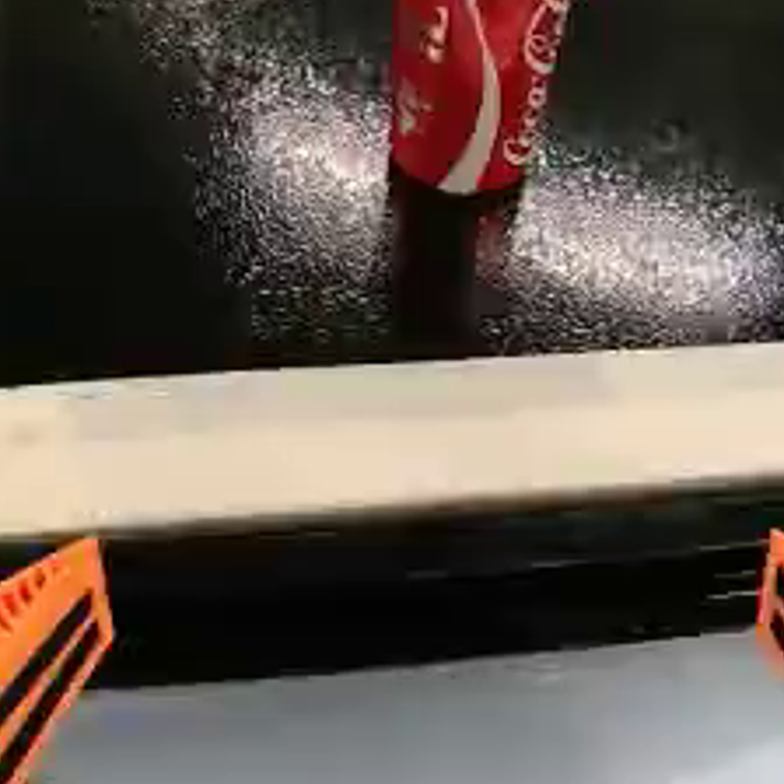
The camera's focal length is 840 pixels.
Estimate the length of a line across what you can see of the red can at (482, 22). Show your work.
Actual span ≈ 5.7 cm
Edge pixels: (395, 17), (566, 27)
Span in the image = √((566 − 395)² + (27 − 17)²) = 171 px
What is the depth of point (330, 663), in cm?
24.9
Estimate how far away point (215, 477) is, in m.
0.252
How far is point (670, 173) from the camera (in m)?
0.344
